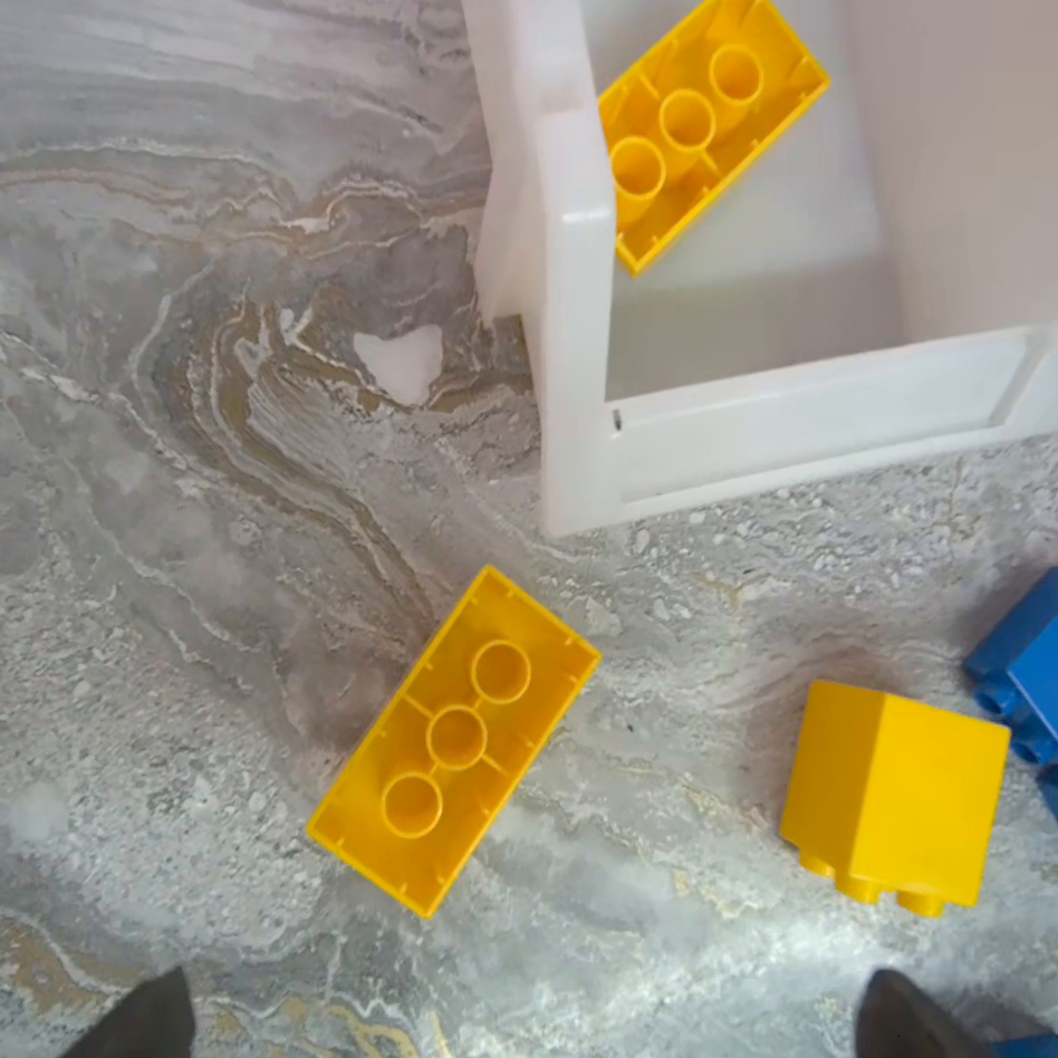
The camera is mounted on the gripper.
With pixel columns counted from the left edge, is the centre column minus the yellow brick at column 893, row 798's column positive or negative?
[A] positive [B] negative
B
To pass between the yellow brick at column 893, row 798 and the yellow lego at column 432, row 775 without going around either, which side of the yellow brick at column 893, row 798 should the fingers skim past, right or left?
[A] left [B] right
A
